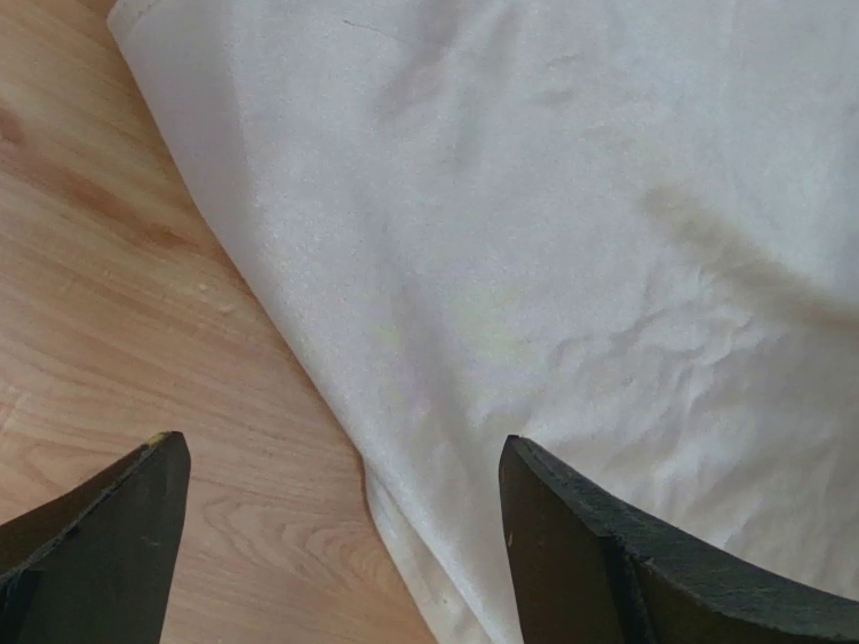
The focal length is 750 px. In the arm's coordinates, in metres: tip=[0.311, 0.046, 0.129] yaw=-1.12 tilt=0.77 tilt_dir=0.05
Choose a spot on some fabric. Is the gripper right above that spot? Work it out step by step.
Fabric: pixel (628, 188)
Going straight down, the gripper lands at: (226, 356)
Gap right in the image ≈ 0.163 m
Gap up in the image ≈ 0.061 m
Image right, in the arm's axes = (cos(yaw), sin(yaw)) = (cos(-1.12), sin(-1.12)) = (0.436, -0.900)
Image up, in the arm's axes = (-sin(yaw), cos(yaw)) = (0.900, 0.436)
Move = gap right * image right + gap up * image up = 0.163 * (0.436, -0.900) + 0.061 * (0.900, 0.436) = (0.126, -0.120) m
New position = tip + move = (0.311, 0.046) + (0.126, -0.120) = (0.437, -0.074) m
Length of the move = sqrt(0.126^2 + (-0.120)^2) = 0.174 m
Lined up (within 0.02 m)? 0.174 >= 0.02, so no
